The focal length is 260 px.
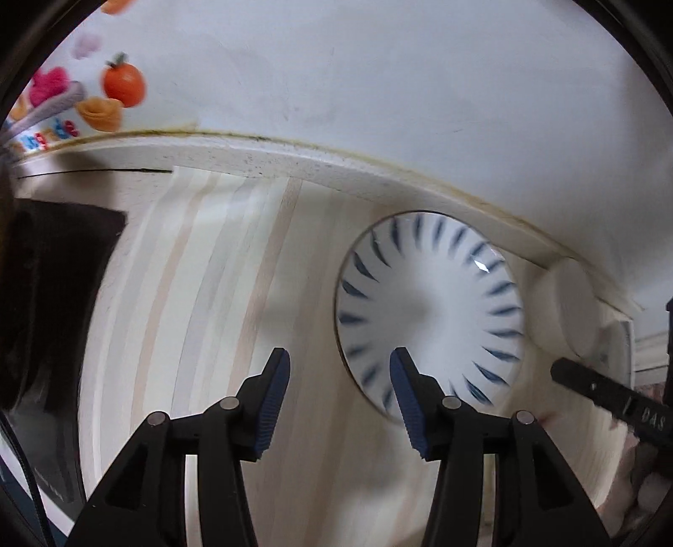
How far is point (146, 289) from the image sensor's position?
18.5 centimetres

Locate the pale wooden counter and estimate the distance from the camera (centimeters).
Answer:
(210, 295), 19.5 centimeters

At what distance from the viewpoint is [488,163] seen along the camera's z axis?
0.184 m

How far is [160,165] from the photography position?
21.2 centimetres

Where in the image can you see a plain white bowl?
(563, 312)

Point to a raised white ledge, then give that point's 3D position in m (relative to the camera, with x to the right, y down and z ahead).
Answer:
(294,160), at (-0.041, -0.116, 0.217)

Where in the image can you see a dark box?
(54,295)

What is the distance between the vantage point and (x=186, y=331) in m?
0.183

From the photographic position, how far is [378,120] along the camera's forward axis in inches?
6.90

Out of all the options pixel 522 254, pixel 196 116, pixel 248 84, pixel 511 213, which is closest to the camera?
pixel 248 84

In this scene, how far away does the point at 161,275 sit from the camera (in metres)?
0.191

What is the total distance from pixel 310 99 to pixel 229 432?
215mm

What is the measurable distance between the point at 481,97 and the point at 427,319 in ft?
0.627

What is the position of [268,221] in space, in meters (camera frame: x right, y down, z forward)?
(-0.063, -0.057, 0.220)

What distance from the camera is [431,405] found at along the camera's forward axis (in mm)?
71

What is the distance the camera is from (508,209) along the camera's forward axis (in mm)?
229

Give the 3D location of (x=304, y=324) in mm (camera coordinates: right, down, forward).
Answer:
(-27, 31, 202)

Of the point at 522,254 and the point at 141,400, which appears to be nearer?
the point at 141,400

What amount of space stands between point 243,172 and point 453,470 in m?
0.265

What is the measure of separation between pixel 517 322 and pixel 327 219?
0.702 ft
